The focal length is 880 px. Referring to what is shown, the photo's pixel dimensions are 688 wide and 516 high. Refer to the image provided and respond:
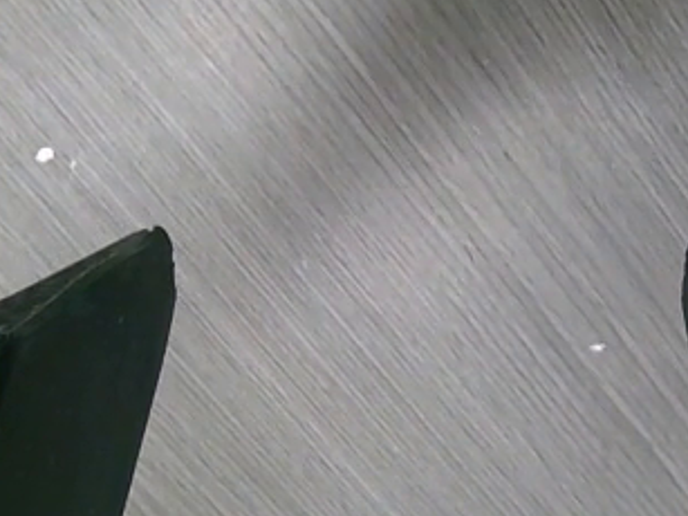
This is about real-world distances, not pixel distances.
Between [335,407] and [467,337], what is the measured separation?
0.161ft

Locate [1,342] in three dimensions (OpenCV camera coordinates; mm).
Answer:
(-36, 9, 100)

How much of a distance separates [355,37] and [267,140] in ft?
0.130

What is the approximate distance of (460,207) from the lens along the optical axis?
0.824 ft

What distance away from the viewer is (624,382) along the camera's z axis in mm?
268

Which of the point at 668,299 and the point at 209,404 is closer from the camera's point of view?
the point at 668,299

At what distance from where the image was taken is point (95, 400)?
0.403 feet

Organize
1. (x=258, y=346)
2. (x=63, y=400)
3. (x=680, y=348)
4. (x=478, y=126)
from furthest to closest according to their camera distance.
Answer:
(x=258, y=346) → (x=680, y=348) → (x=478, y=126) → (x=63, y=400)

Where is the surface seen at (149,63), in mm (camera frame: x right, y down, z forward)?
(-54, -54, 247)

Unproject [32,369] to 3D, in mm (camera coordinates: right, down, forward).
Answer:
(-34, 12, 104)

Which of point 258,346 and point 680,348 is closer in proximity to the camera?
point 680,348

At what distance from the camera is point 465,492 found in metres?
0.294

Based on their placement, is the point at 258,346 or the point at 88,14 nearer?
the point at 88,14

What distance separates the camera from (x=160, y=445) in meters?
0.303

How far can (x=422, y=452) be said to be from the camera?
0.289m

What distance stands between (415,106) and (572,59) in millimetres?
45

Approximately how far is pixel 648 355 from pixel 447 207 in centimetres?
7.7

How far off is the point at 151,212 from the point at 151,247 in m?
0.128

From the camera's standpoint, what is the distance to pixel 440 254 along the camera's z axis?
0.848 ft

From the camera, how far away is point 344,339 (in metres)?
0.276

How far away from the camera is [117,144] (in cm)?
25.9

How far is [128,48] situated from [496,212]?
4.45 inches

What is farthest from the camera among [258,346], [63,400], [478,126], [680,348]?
[258,346]
